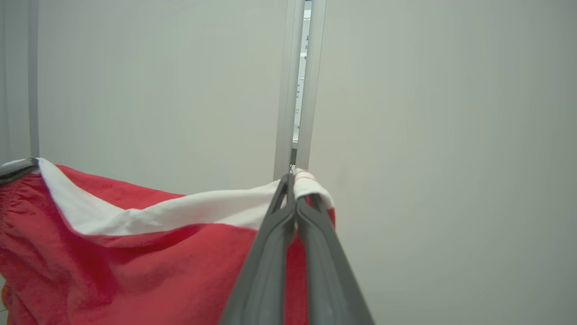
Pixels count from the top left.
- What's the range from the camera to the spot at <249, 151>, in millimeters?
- I'd say 556 mm.
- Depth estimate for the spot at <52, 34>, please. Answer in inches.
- 28 in or so.
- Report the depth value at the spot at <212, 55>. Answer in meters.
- It's 0.56 m away.
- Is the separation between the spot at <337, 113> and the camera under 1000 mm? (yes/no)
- Yes.
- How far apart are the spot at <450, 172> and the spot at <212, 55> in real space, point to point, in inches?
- I get 24 in.
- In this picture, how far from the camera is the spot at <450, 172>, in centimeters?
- About 44 cm from the camera.
